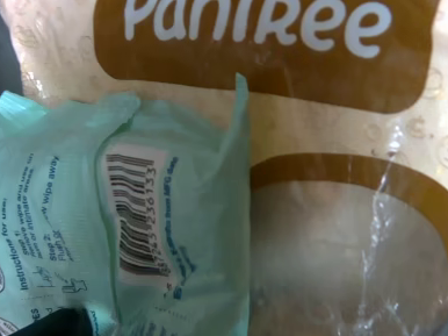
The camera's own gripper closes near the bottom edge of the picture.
- camera range to the teal packet @ <117, 191>: 2.5in
- claw alignment to the teal packet @ <117, 191>: left 1.0in, up 1.8in
